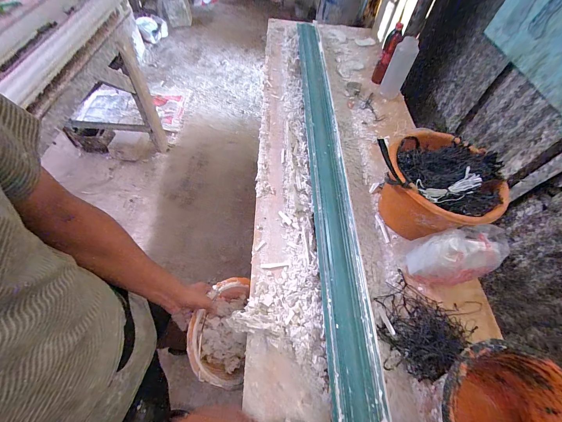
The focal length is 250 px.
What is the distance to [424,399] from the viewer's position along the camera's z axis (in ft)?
1.684

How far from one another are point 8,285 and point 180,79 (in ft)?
8.615

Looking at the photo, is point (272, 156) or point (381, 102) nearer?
point (272, 156)

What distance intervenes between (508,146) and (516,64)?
339 millimetres

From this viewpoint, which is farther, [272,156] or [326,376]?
[272,156]

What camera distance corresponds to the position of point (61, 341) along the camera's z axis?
0.271 metres

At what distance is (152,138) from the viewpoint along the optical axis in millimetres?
1738

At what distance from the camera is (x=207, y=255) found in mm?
1550

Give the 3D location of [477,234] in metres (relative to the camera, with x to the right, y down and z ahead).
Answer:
(0.436, 0.052, 0.556)

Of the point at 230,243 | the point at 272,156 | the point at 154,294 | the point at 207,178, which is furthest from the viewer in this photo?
the point at 207,178

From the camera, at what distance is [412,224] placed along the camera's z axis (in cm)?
69.3

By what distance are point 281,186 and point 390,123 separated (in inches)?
23.28

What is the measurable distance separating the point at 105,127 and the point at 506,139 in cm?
232.7

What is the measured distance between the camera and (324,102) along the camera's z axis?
94.7cm

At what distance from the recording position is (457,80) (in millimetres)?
1458

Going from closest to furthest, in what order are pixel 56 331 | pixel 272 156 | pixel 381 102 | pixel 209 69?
1. pixel 56 331
2. pixel 272 156
3. pixel 381 102
4. pixel 209 69

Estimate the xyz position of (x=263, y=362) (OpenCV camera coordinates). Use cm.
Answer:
(-3.8, 32.6, 54.0)

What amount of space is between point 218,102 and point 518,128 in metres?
2.094

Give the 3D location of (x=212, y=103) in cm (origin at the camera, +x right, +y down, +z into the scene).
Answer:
(-61.2, -96.4, 224.2)

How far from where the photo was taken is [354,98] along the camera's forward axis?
1.072m

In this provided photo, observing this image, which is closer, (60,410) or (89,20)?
(60,410)

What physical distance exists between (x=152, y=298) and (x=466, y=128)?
5.470ft

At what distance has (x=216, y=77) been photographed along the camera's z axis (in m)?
2.446
